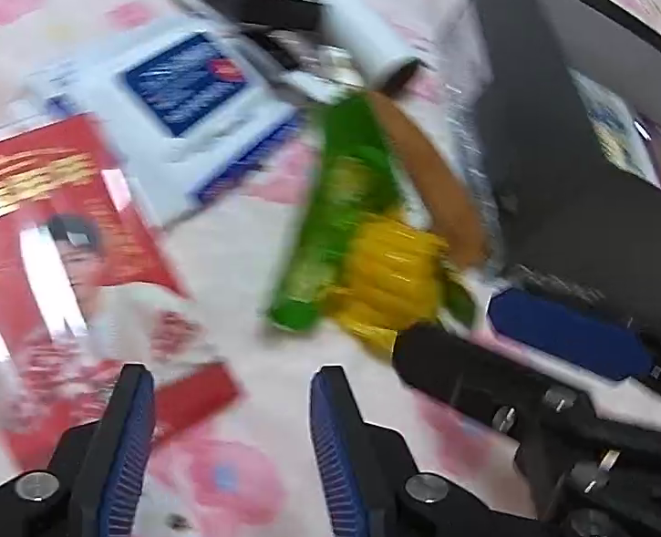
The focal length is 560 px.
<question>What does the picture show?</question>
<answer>A slightly blurry view of black gripper fingers over a floral cloth scattered with colourful packets and other small items.</answer>
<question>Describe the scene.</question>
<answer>Several items lie on a pale cloth with a pink floral pattern, including a red packet with a person pictured on it, a white and blue packet, and green and yellow wrapped items beside a brown object. A large dark grey object is on the right. Black gripper fingers with blue ridged inner faces reach in from the bottom, and another black mechanical part with a blue pad is at the right.</answer>
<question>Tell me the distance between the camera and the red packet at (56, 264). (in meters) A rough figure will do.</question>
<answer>0.19 m</answer>
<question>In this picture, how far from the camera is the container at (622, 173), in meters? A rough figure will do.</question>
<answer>0.23 m</answer>
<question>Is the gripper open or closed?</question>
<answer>The gripper at the bottom is open.</answer>
